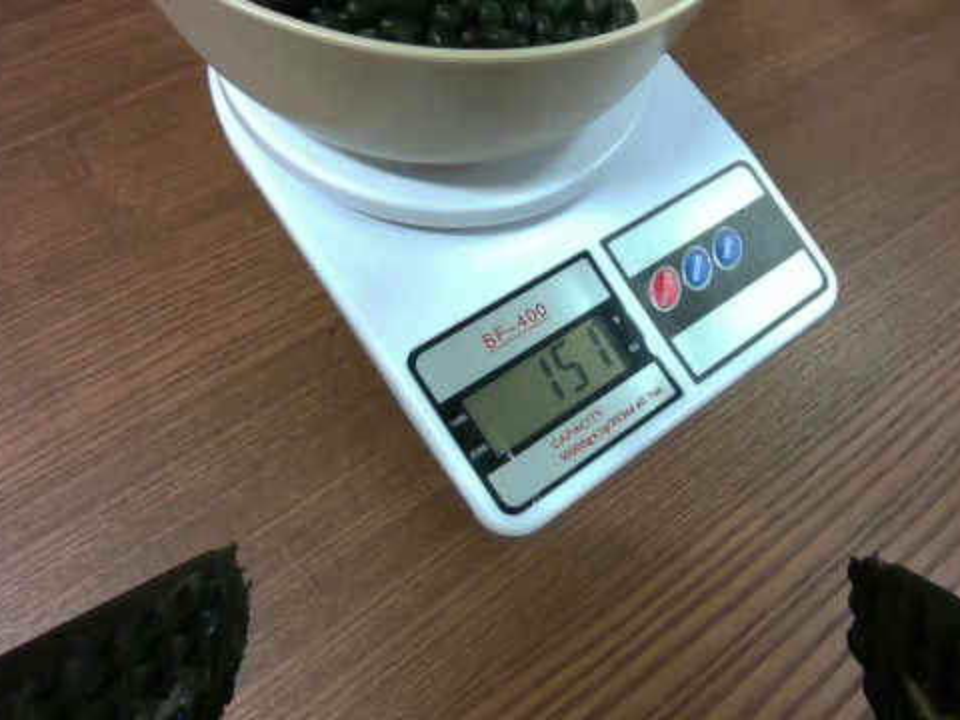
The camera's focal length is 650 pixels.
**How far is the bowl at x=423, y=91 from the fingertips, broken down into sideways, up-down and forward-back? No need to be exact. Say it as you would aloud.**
left by one inch; up by three inches; forward by three inches

